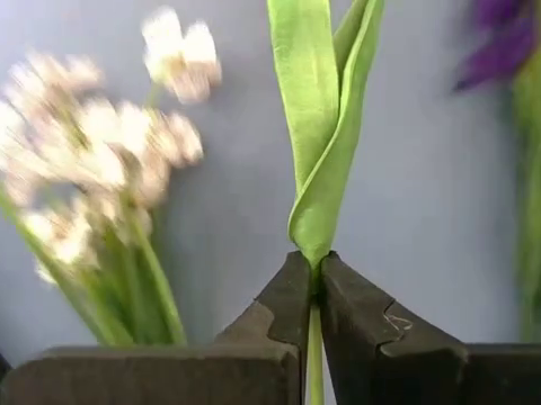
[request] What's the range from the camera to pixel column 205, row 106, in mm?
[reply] It's about 178 mm away.
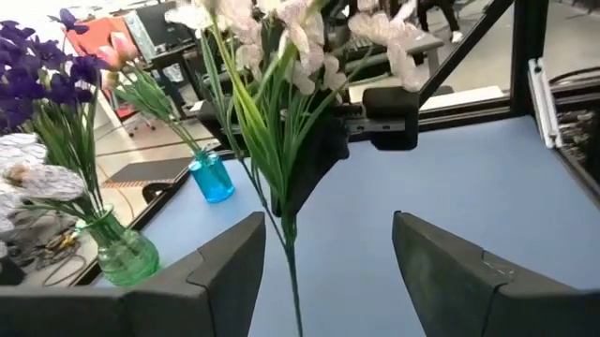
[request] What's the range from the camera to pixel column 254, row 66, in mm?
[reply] It's about 191 mm away.
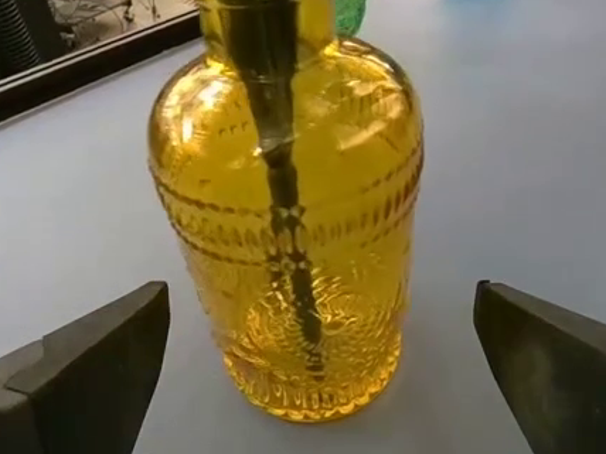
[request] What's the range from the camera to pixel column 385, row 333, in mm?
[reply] It's about 125 mm away.
